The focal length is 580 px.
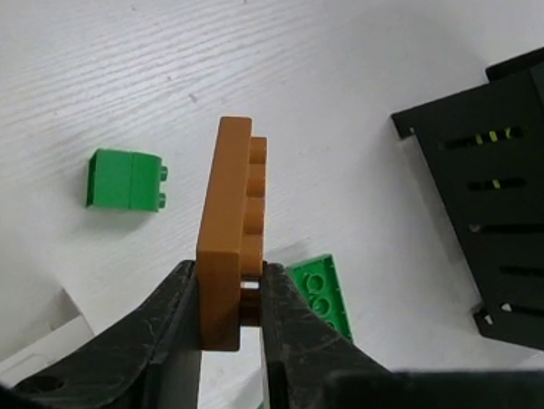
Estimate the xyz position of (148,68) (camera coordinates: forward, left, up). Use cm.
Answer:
(36.3, 7.9, 8.6)

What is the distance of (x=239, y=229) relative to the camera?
127mm

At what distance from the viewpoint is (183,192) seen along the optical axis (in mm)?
368

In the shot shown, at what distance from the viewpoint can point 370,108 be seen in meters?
0.42

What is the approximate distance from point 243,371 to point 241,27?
229 mm

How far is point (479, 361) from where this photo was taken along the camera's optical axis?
17.80 inches

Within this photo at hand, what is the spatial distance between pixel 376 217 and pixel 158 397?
0.36 m

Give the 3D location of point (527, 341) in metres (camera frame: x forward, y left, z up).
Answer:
(0.405, -0.178, -0.096)

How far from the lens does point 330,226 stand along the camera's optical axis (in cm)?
40.7

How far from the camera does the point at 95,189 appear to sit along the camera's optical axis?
303mm

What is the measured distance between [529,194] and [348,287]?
134mm

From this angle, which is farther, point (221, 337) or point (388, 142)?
point (388, 142)

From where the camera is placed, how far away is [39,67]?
1.110 feet

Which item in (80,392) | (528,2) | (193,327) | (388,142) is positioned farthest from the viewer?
(528,2)

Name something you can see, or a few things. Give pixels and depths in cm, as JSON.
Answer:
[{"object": "orange brick", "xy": [226, 225], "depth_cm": 12.8}]

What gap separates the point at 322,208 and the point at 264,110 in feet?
0.26

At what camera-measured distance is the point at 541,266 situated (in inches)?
14.36

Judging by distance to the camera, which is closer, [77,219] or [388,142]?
[77,219]
